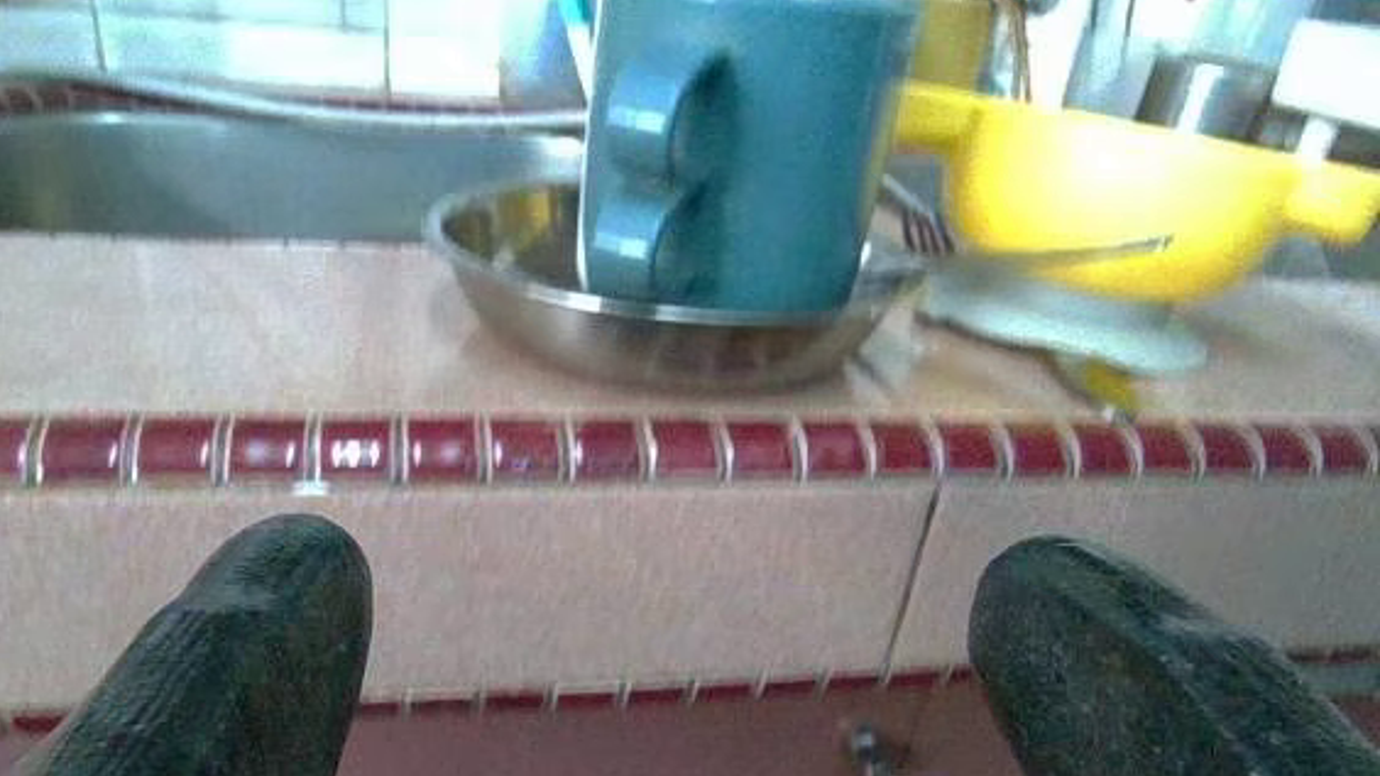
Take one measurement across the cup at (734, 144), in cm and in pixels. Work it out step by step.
True size ≈ 7.5 cm
Edges: (587, 117), (878, 172)
Apparent size = √((878 - 587)² + (172 - 117)²) = 296 px
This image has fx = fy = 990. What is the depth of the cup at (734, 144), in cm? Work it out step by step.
Distance = focal length × true size / apparent size = 990 × 7.5 / 296 = 25.1 cm
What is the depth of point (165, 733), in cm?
6.3
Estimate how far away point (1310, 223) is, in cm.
29.2
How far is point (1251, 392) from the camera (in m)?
0.31
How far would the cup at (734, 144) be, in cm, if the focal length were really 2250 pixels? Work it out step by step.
Distance = focal length × true size / apparent size = 2250 × 7.5 / 296 = 57.0 cm
